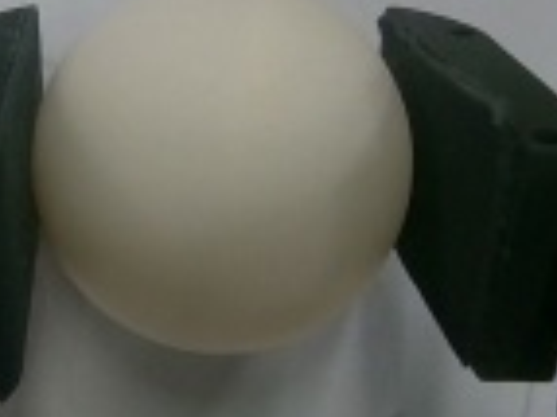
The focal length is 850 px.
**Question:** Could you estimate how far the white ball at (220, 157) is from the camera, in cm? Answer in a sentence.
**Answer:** From the lens, the white ball at (220, 157) is about 6.7 cm away.

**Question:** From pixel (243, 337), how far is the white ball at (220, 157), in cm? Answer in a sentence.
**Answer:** As the crow flies, pixel (243, 337) to the white ball at (220, 157) is 1.7 cm.

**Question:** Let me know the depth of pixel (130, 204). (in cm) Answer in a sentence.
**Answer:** In this image, the depth of pixel (130, 204) is roughly 6.9 cm.

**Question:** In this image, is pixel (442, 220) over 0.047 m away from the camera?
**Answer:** yes

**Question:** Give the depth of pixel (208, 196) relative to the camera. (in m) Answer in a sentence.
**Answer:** The distance from the camera to pixel (208, 196) is 0.067 m.

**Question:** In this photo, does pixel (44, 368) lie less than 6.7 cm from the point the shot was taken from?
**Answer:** no

